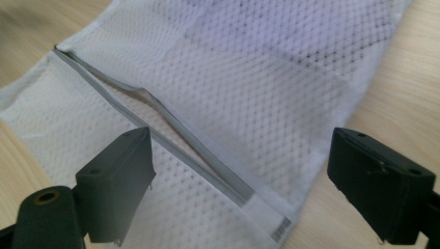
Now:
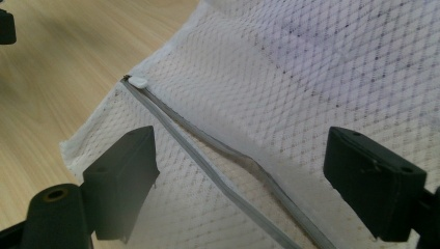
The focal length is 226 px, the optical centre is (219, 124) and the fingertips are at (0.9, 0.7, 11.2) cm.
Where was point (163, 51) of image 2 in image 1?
[90, 27]
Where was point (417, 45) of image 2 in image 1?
[265, 0]
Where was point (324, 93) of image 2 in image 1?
[195, 36]
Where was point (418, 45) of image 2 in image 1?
[265, 0]
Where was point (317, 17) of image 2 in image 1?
out of view
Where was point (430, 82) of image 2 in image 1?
[274, 24]
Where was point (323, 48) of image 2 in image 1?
[193, 4]
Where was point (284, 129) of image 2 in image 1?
[163, 62]
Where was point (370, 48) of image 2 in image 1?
[229, 2]
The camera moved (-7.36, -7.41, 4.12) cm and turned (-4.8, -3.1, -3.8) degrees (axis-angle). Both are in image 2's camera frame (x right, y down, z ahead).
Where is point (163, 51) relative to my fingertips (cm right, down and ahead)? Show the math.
Same point in image 1: (90, 27)
Lens distortion: small
With the camera's turn undone = (90, 27) rotated by (4.8, 3.1, 3.8) degrees = (108, -1)
Shift in x = 108 - 163 = -55 px
Pixels from centre = 108 - 219 = -111 px
Depth = (focal length * move right - pixels from centre * move ahead) / shift = (226 * (-7.36) - (-111) * 4.12) / (-55) = (-1663.36 - (-457.32)) / (-55) = -1206.04 / (-55) = 21.9 cm
Right of the camera = (x - centre x) * depth / focal length = (163 - 219) * 21.9 / 226 = -5.4 cm
Down from the camera = (y - centre y) * depth / focal length = (51 - 124) * 21.9 / 226 = -7.1 cm
Offset = (right, down, depth) - fingertips = (-5.4, -7.1, 21.9) - (0.9, 0.7, 11.2) = (-6.3, -7.8, 10.7) cm
Between the fingers? no
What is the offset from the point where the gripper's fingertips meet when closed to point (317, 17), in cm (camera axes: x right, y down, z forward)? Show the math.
Same point in image 1: out of view, so can't triangulate
Depth ≈ 17.2 cm
Right of the camera = (x - centre x) * depth / focal length = (317 - 219) * 17.2 / 226 = 7.5 cm
Down from the camera = (y - centre y) * depth / focal length = (17 - 124) * 17.2 / 226 = -8.1 cm
Offset = (right, down, depth) - fingertips = (7.5, -8.1, 17.2) - (0.9, 0.7, 11.2) = (6.6, -8.8, 6.0) cm
Between the fingers? no
